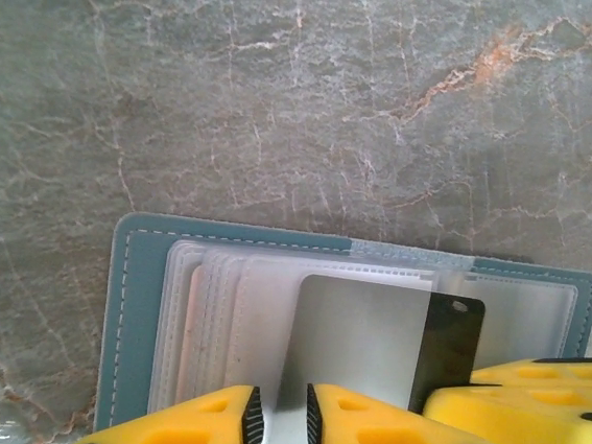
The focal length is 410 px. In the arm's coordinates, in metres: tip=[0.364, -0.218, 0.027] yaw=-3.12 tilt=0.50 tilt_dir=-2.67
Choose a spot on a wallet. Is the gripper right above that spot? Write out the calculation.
Wallet: at (216, 305)
Going straight down, the gripper lands at: (271, 392)
Gap right in the image ~ -0.011 m
Gap up in the image ~ 0.023 m
Image right, in the arm's axes = (cos(yaw), sin(yaw)) = (cos(-3.12), sin(-3.12)) = (-1.000, -0.022)
Image up, in the arm's axes = (-sin(yaw), cos(yaw)) = (0.022, -1.000)
Move = gap right * image right + gap up * image up = -0.011 * (-1.000, -0.022) + 0.023 * (0.022, -1.000) = (0.012, -0.023) m
Target = tip + move = (0.364, -0.218) + (0.012, -0.023) = (0.376, -0.241) m
Distance to move = sqrt(0.012**2 + (-0.023)**2) = 0.026 m
Lined up (within 0.02 m)? 0.026 >= 0.02, so no
